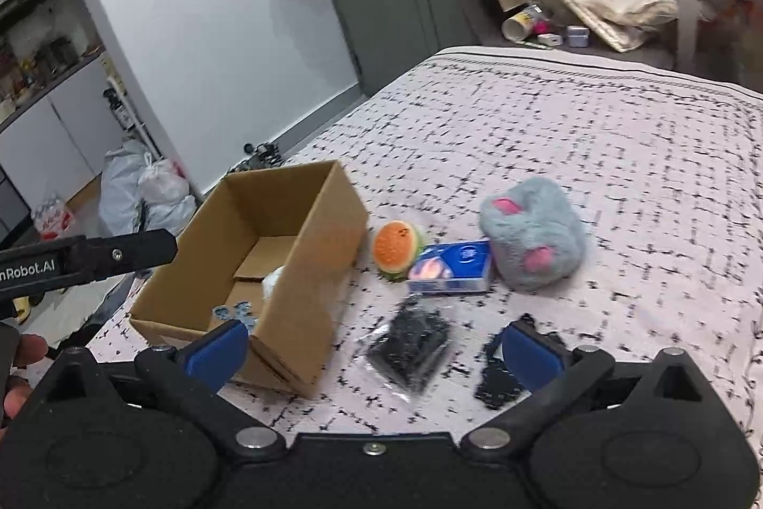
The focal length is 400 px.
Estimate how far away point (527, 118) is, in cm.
51.2
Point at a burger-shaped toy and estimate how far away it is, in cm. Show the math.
Pixel: (397, 248)
Opposite edges: (379, 272), (410, 223)
Span in the image = sqrt((410 - 379)**2 + (272 - 223)**2) = 58 px
True span ~ 5.4 cm
Distance from the camera = focal length * true span / span in the image = 400 * 5.4 / 58 = 37.2 cm
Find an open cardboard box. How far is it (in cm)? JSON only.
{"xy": [320, 250], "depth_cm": 32.5}
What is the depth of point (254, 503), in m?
0.041
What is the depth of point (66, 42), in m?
1.797
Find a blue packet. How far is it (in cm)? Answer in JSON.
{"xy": [451, 269], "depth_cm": 32.5}
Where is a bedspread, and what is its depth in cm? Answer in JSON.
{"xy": [629, 155], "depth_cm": 39.5}
